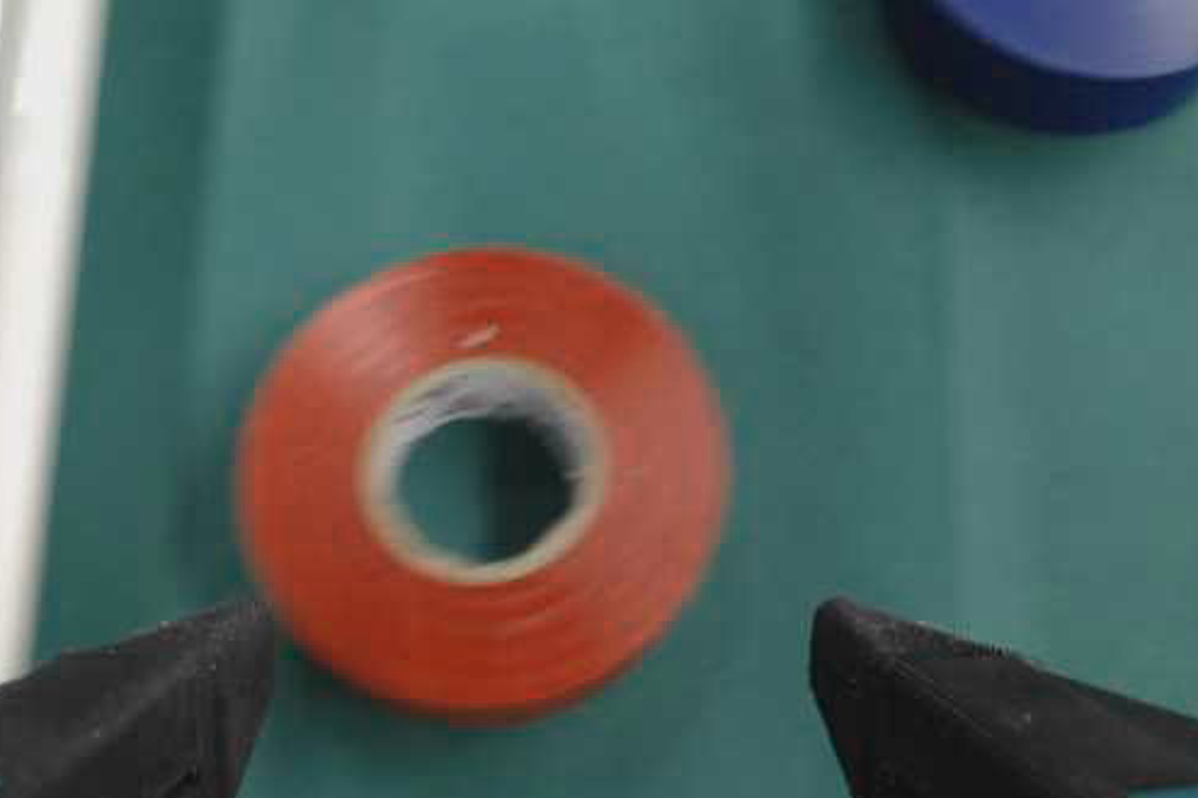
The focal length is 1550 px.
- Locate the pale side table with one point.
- I can't find the pale side table in this picture.
